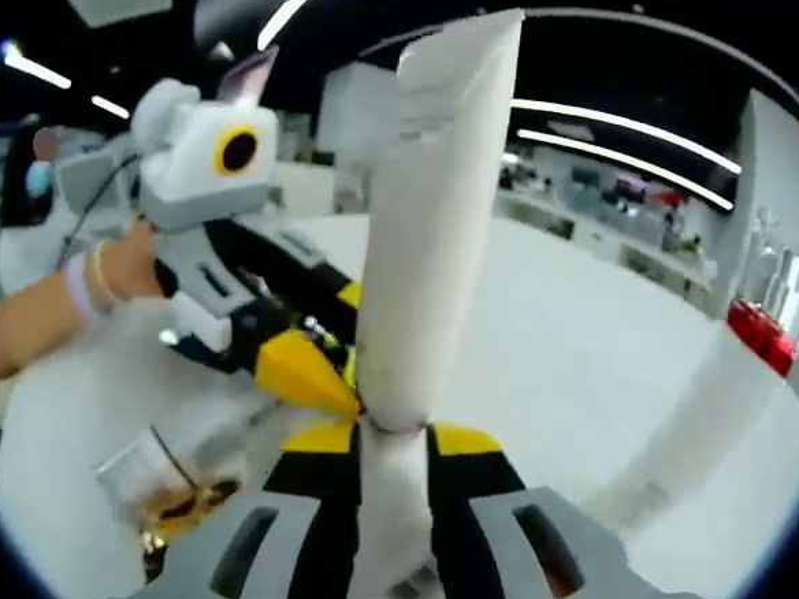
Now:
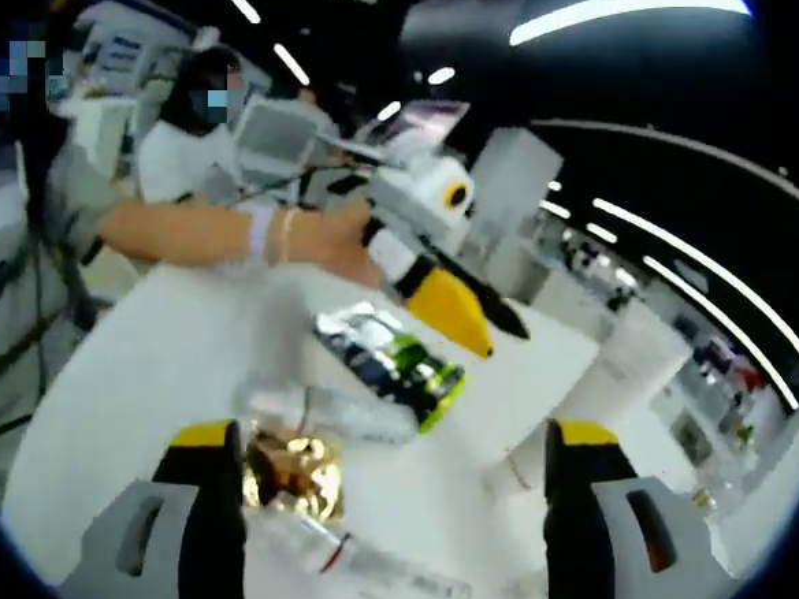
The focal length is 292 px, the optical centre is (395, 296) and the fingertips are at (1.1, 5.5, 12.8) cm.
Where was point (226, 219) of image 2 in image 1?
[48, 292]
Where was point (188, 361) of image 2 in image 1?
[70, 457]
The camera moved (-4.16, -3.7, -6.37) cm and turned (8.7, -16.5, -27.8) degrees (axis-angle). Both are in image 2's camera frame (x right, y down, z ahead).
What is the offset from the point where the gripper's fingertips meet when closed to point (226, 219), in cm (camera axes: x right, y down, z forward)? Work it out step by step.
In image 1: (48, 292)
Lens distortion: too large to triangulate
Estimated depth ≈ 25.2 cm
Right of the camera ≈ -17.0 cm
Down from the camera ≈ -7.8 cm
From the fingertips = (right, down, depth) - fingertips = (-17.0, -7.8, 25.2) - (1.1, 5.5, 12.8) = (-18.1, -13.3, 12.4) cm
Between the fingers? no
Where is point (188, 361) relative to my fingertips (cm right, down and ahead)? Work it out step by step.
In image 1: (70, 457)
Lens distortion: too large to triangulate
Estimated depth ≈ 18.0 cm
Right of the camera ≈ -16.0 cm
Down from the camera ≈ 5.0 cm
From the fingertips = (right, down, depth) - fingertips = (-16.0, 5.0, 18.0) - (1.1, 5.5, 12.8) = (-17.1, -0.5, 5.2) cm
Between the fingers? no
